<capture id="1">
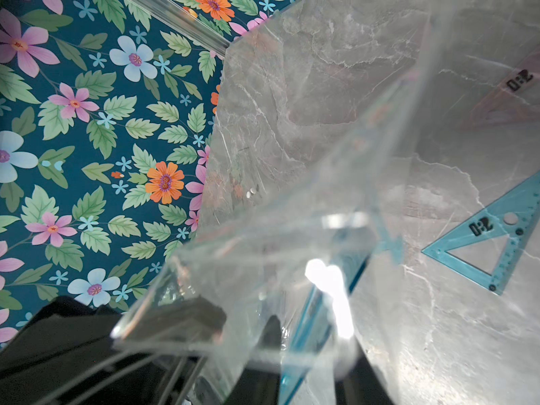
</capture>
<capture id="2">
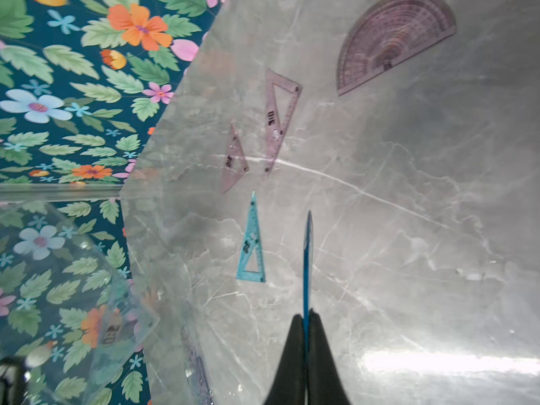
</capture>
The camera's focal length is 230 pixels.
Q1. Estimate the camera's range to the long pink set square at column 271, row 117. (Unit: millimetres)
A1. 288

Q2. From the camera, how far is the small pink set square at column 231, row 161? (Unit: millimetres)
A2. 357

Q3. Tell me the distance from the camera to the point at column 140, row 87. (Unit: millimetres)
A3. 480

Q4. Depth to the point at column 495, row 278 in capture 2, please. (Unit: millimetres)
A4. 137

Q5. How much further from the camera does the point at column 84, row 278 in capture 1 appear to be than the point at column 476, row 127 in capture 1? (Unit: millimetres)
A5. 404

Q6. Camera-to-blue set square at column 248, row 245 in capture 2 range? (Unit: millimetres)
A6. 334

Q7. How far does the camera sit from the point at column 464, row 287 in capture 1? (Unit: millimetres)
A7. 186

